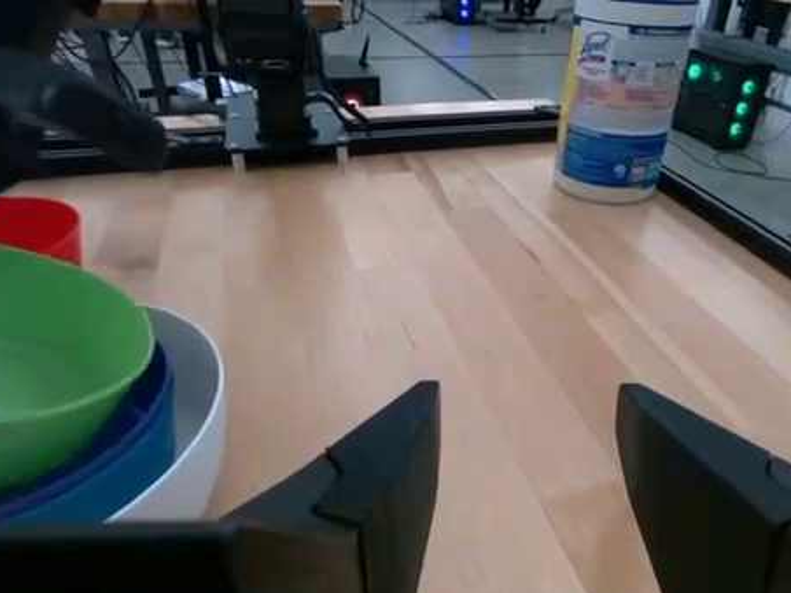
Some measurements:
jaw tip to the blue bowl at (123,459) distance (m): 0.172
